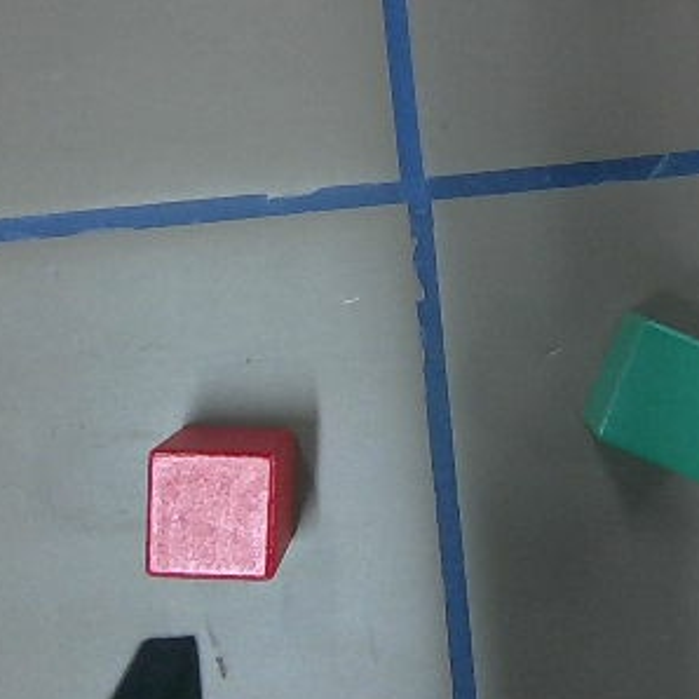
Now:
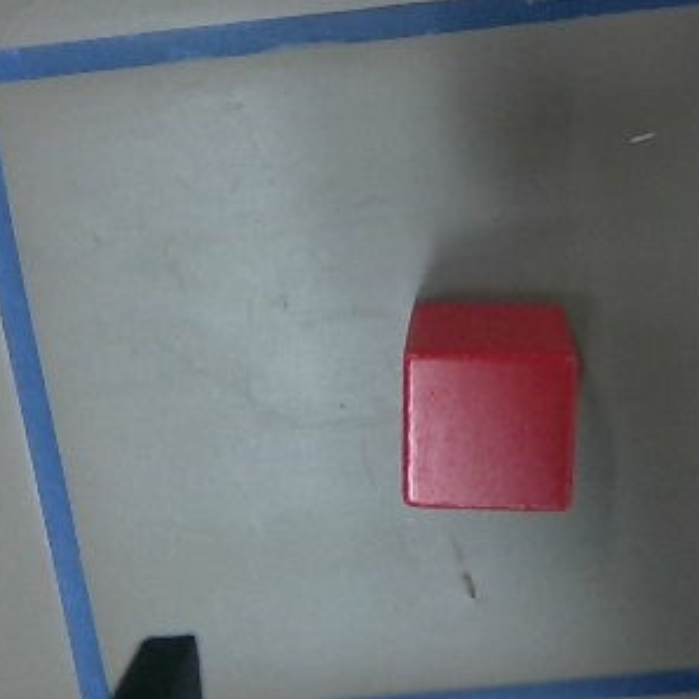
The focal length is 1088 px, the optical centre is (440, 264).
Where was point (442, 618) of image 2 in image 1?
hidden
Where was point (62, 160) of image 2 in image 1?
out of view
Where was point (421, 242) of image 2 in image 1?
[187, 378]
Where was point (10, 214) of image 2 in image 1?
out of view
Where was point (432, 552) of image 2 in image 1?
hidden
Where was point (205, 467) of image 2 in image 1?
[12, 561]
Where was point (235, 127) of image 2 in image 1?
[50, 290]
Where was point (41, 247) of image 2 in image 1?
out of view
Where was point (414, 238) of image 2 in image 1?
[182, 375]
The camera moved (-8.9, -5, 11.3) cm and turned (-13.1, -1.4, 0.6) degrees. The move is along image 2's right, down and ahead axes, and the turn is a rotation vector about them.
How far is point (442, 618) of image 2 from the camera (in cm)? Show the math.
Match in image 1: hidden, so can't triangulate
Estimated depth ~ 38.0 cm
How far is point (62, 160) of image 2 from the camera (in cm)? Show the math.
Match in image 1: out of view, so can't triangulate
Estimated depth ~ 34.3 cm
